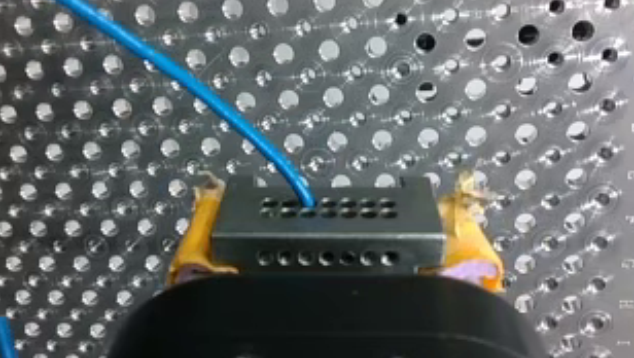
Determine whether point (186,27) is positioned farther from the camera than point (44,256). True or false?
False
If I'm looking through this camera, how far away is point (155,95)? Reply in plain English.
Looks like 28.6 centimeters.
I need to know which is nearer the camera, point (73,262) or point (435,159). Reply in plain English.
Point (435,159) sits closer.
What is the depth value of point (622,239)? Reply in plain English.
I'd estimate 26.7 centimeters.
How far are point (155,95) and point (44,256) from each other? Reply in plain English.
It's about 11.4 centimeters.
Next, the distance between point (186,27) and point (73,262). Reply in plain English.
About 14.2 centimeters.
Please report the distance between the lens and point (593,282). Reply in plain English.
I'd say 27.6 centimeters.
